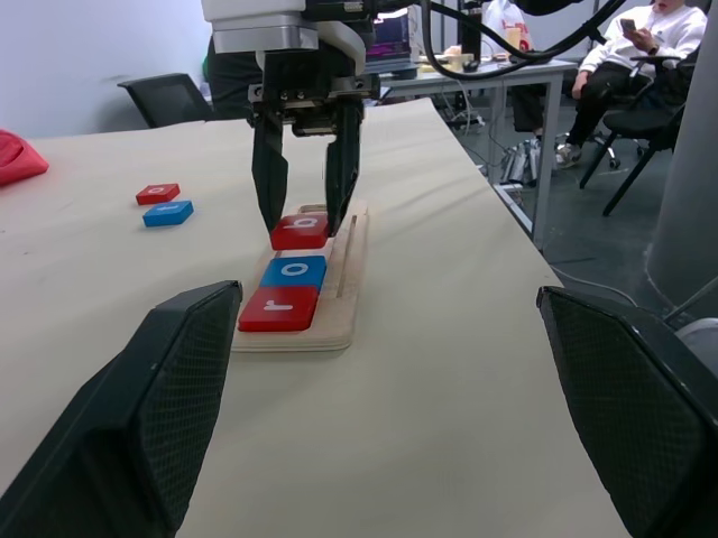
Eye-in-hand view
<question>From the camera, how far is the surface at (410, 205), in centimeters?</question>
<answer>Around 32.2 cm.</answer>
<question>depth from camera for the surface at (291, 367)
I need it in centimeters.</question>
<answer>Around 18.0 cm.</answer>
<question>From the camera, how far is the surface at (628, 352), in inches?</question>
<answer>Around 2.7 in.</answer>
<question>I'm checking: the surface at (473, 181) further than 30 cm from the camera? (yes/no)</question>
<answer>Yes.</answer>
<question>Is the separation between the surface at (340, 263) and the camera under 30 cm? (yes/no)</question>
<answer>Yes.</answer>
